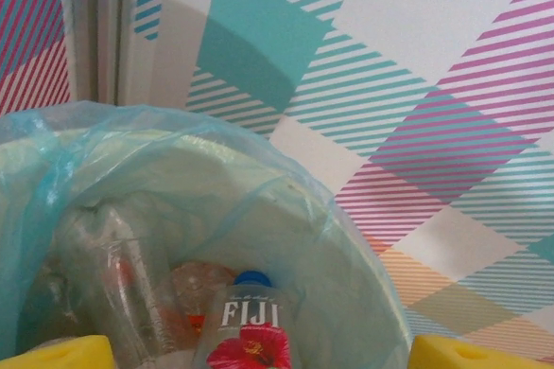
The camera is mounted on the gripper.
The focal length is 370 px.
Going to the Fiji bottle at (245, 364) after the teal liner at (18, 177), would the gripper head left or right?

right

If sunlight bounced off a mirror at the Fiji bottle at (245, 364) and landed on the teal liner at (18, 177), which way in the frame would the reflected light travel, left or right?

left

